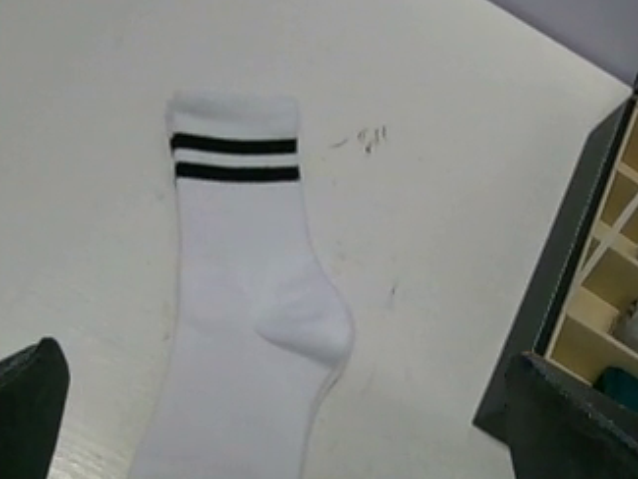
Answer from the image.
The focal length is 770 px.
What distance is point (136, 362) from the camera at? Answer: Around 37.9 centimeters.
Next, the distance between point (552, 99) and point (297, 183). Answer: Around 21.6 centimeters.
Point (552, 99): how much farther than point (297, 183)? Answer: Around 10.2 centimeters.
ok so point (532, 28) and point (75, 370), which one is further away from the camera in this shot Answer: Point (532, 28).
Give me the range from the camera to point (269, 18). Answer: Around 50.3 centimeters.
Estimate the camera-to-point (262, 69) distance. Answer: Around 48.2 centimeters.
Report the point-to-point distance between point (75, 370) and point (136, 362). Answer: Around 2.9 centimeters.
